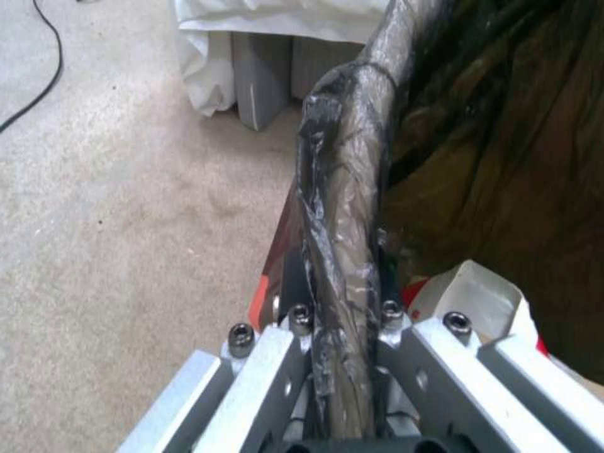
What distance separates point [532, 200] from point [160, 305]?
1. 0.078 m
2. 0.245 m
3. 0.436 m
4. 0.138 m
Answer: 3.
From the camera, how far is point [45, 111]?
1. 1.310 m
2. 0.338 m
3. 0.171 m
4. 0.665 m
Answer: 4.
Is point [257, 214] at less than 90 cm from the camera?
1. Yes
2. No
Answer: 1.
